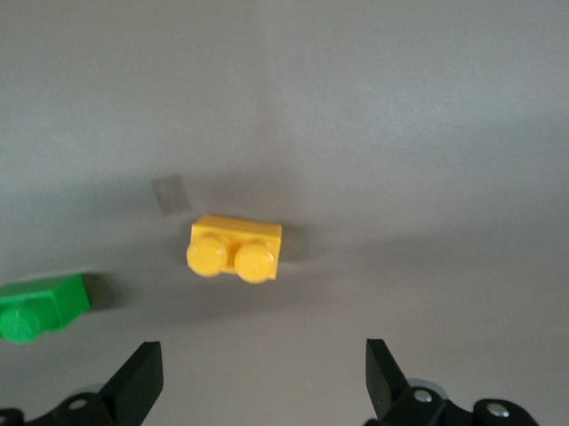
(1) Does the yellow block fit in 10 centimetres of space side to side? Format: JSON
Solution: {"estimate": true}
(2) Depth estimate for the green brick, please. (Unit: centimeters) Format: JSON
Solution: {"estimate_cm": 23.3}
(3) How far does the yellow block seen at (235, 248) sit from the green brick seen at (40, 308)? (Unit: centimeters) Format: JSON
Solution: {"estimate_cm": 13.9}
